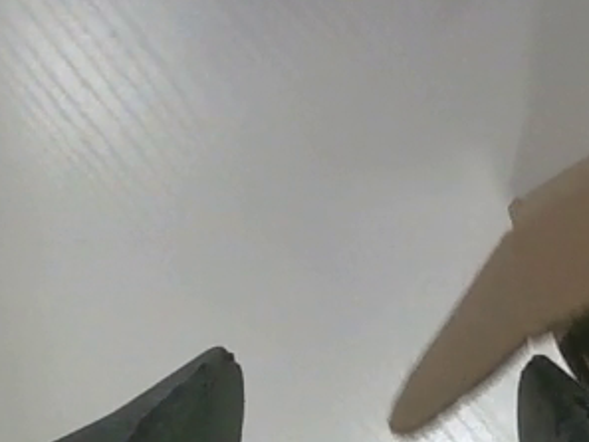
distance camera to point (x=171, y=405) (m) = 0.113
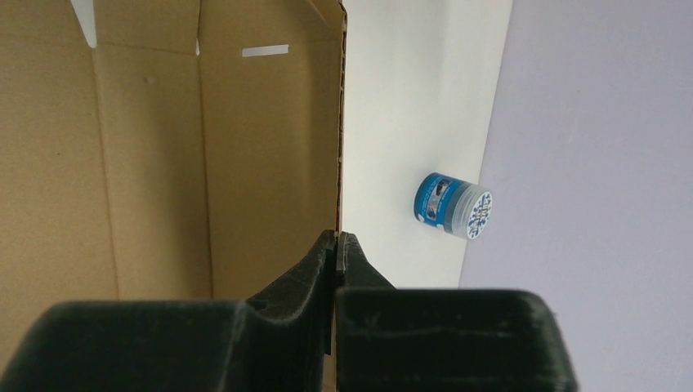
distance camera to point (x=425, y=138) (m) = 0.399
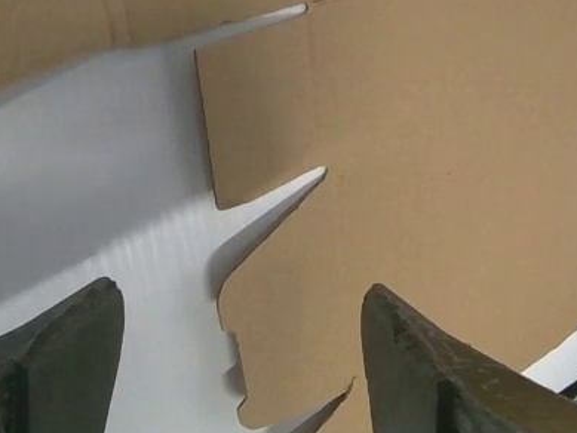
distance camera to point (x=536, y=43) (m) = 0.229
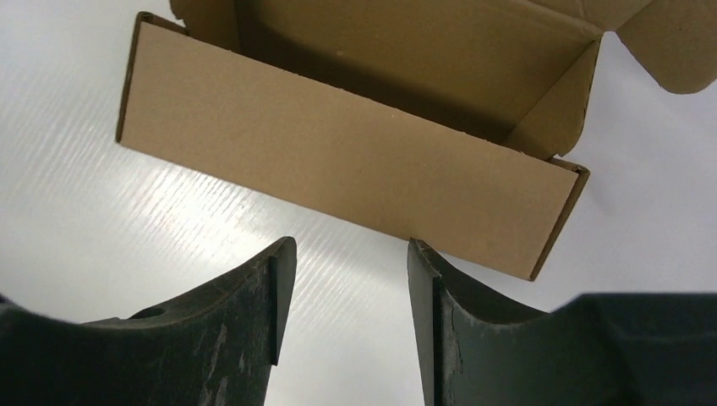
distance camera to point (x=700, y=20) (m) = 0.126
